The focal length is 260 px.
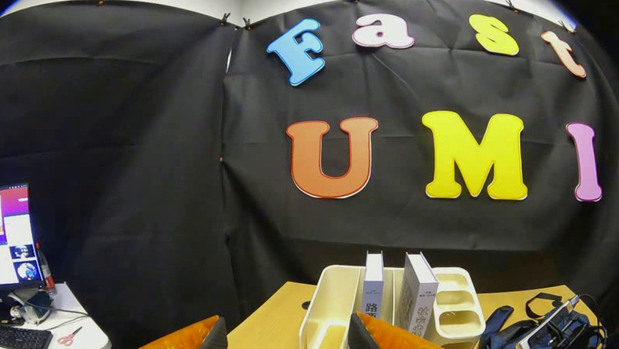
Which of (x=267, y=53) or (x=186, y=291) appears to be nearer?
(x=186, y=291)

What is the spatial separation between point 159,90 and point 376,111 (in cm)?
69.5

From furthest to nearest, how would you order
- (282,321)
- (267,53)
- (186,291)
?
(267,53) → (186,291) → (282,321)

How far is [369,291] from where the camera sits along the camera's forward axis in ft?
1.067

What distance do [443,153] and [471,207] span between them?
19.3 cm

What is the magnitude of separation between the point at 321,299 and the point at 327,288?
34 mm

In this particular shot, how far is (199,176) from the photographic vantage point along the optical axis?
77.3 cm

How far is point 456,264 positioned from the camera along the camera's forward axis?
0.602 metres

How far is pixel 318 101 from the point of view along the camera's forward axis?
817mm

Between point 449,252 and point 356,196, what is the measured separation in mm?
349

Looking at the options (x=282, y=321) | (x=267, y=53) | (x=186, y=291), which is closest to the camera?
(x=282, y=321)

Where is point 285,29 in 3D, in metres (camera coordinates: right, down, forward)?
(-0.083, -0.691, 0.864)

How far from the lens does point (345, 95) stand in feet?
2.576

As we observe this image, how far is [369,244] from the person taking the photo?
2.346ft

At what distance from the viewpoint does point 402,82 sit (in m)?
0.711

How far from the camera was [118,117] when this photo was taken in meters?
0.556

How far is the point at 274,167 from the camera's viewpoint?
0.836 metres

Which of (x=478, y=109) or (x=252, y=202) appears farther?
(x=252, y=202)

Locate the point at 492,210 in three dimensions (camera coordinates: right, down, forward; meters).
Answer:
(0.538, 0.089, 0.577)

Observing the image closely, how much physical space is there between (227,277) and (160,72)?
0.875m

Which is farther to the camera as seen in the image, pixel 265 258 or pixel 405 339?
pixel 265 258

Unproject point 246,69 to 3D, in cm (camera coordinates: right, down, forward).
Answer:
(-23.1, -47.4, 87.2)

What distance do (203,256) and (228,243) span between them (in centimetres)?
11.6
